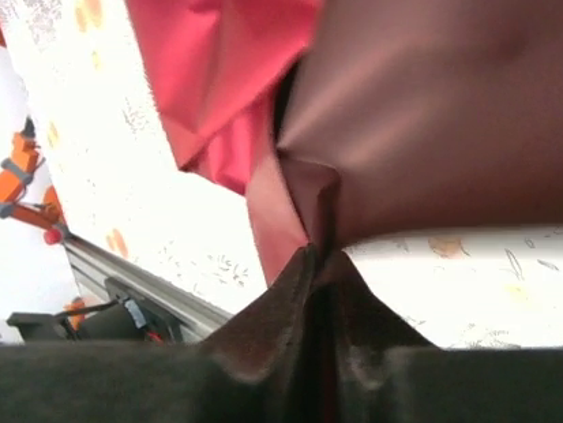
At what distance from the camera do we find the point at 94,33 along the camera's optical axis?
45.8 cm

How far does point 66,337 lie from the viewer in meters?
0.573

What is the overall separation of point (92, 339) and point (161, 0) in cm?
40.1

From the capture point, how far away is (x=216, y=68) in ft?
0.884

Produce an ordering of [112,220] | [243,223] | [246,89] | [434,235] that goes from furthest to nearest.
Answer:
[112,220], [243,223], [246,89], [434,235]

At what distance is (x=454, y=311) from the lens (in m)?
0.227

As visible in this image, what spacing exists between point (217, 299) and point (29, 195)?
0.527 m

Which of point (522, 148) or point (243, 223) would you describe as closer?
point (522, 148)

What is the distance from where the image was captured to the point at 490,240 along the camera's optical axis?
0.651 feet

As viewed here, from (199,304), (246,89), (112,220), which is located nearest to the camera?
(246,89)

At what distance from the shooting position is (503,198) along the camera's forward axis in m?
0.178

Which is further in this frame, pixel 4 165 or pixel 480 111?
pixel 4 165

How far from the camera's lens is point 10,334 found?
20.75 inches

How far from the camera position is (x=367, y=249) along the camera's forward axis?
260mm

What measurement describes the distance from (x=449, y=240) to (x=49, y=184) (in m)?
0.768

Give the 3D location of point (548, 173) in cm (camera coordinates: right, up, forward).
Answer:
(8.4, 1.2, 16.2)

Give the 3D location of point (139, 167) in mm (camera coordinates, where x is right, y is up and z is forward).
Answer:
(-123, 39, 480)

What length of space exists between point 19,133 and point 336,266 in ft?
2.666

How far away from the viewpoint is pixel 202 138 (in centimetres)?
29.3

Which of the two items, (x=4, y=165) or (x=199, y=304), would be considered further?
(x=4, y=165)

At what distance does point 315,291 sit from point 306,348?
27mm

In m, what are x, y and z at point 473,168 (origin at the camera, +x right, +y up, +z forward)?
(0.065, 0.014, 0.176)

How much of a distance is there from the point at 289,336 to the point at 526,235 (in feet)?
0.432
